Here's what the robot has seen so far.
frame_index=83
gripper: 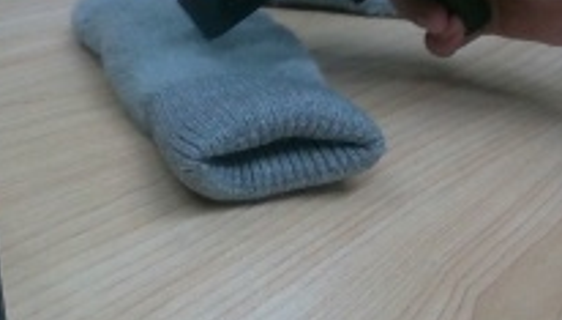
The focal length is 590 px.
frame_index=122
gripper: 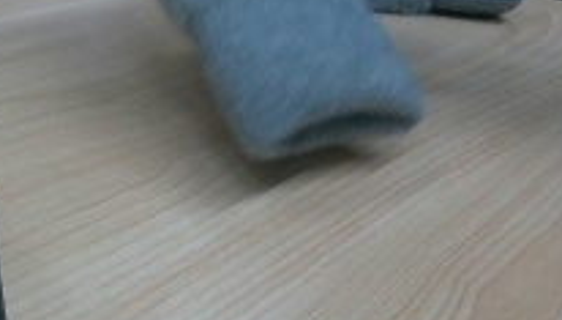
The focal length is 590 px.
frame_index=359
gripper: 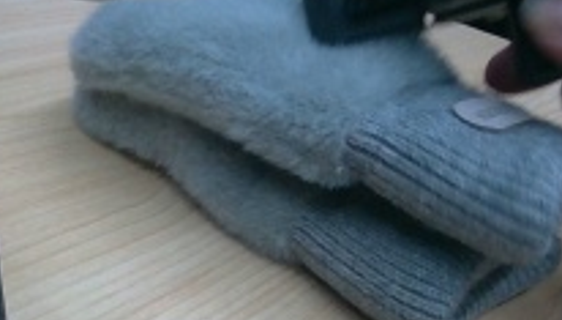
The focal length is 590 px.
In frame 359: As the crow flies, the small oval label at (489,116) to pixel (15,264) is 16 centimeters.
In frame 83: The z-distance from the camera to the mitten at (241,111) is 22 centimeters.
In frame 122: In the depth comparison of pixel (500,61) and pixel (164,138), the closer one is pixel (164,138).
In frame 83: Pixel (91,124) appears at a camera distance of 27 centimeters.
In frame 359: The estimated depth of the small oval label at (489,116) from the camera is 19 centimeters.
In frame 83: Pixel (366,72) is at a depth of 34 centimeters.
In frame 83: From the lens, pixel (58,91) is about 29 centimeters away.
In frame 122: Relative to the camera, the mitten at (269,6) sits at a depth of 23 centimeters.
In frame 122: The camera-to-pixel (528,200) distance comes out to 24 centimeters.
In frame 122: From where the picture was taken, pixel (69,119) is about 27 centimeters away.
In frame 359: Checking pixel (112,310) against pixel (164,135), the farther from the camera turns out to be pixel (164,135).
